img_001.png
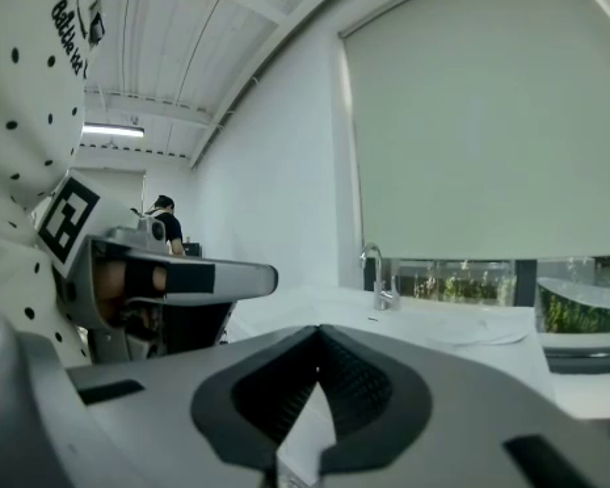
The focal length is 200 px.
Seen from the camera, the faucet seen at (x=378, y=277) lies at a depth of 0.69 m.
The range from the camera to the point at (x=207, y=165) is 2.90 m.
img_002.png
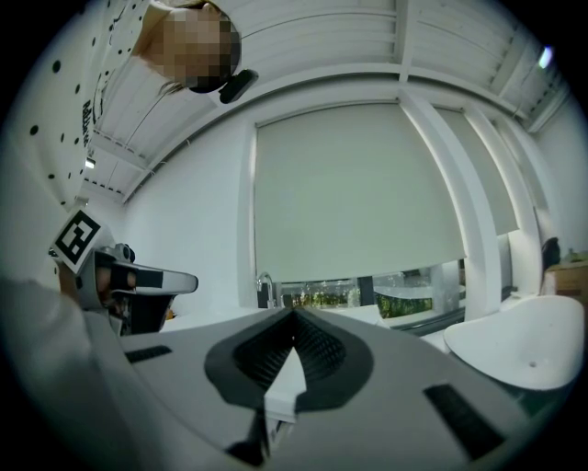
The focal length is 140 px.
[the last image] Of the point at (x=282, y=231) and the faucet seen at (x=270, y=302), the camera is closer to the faucet seen at (x=270, y=302).
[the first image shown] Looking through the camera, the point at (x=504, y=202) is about 0.51 m away.
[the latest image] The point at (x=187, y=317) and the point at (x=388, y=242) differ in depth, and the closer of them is the point at (x=187, y=317).
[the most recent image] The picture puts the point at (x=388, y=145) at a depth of 0.85 m.
